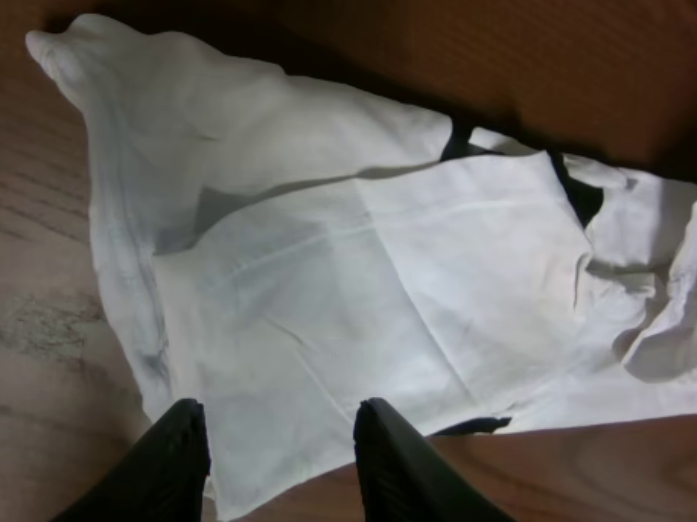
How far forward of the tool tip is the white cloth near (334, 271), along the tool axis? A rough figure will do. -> ~10 cm
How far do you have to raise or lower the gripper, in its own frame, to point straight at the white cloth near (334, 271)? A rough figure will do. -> 2 cm down
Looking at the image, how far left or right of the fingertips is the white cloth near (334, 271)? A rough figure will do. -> 2 cm right
